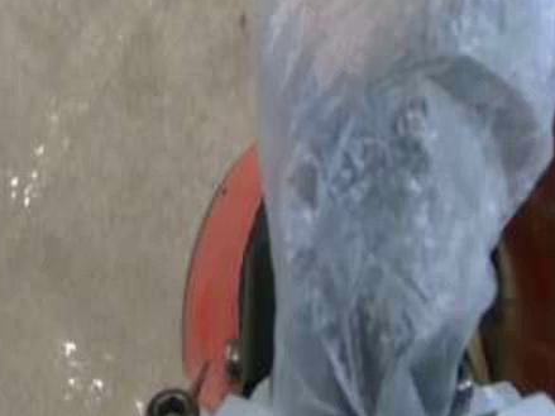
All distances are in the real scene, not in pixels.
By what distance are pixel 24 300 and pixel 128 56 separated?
0.682 feet

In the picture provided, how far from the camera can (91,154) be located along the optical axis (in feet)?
1.774

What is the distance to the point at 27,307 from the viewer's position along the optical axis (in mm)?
472

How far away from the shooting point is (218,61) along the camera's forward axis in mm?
626

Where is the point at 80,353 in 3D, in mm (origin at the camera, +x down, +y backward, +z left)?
(84, -472, 152)

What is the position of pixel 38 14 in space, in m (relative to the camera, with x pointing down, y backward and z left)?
(-0.135, -0.577, 0.223)

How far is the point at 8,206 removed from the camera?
49.8 cm

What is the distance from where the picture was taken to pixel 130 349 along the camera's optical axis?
0.486 m

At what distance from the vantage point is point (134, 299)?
0.504 meters

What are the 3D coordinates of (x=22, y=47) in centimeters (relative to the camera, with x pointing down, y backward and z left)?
(-10.9, -55.8, 23.1)

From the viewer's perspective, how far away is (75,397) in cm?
45.9

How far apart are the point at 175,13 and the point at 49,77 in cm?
13.9

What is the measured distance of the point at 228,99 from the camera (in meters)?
0.612

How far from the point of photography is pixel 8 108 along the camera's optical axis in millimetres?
532
